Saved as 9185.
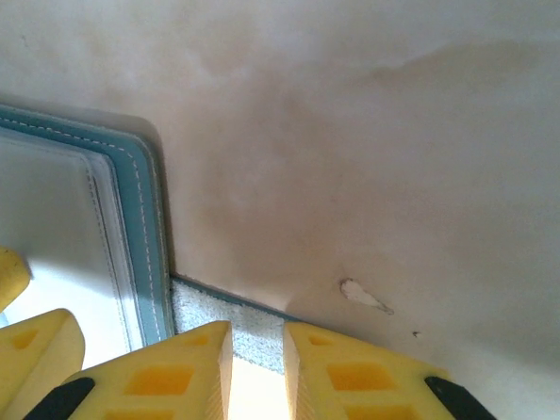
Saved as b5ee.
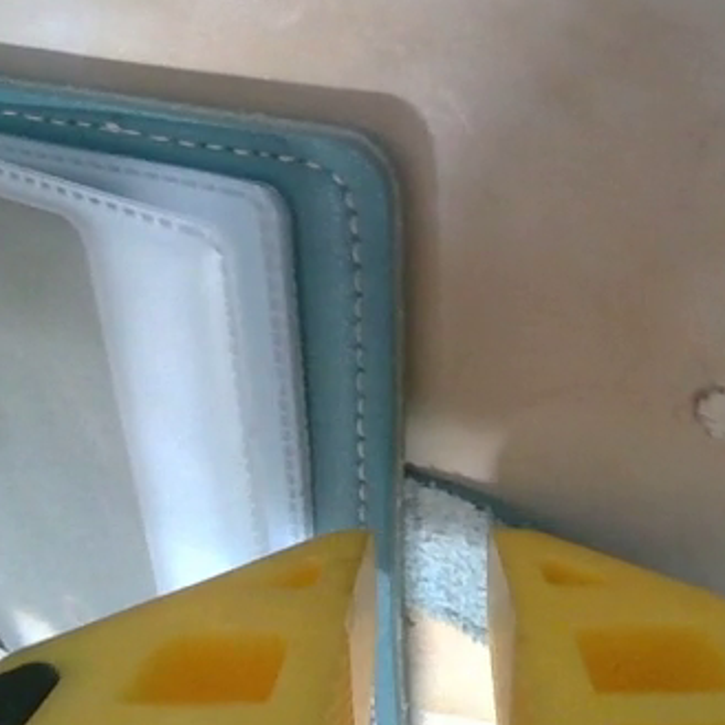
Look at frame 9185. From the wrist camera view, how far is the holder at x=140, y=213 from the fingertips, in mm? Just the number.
43
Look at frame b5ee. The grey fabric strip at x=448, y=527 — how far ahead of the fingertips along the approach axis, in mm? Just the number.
5
